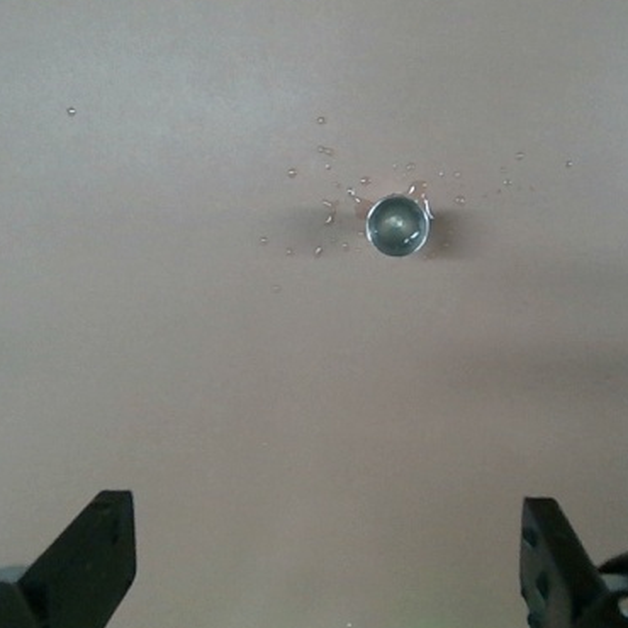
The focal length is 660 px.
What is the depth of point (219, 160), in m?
0.619
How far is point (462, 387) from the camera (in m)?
0.648
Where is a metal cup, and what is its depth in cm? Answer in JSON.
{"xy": [398, 223], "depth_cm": 57.0}
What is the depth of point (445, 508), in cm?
66.9
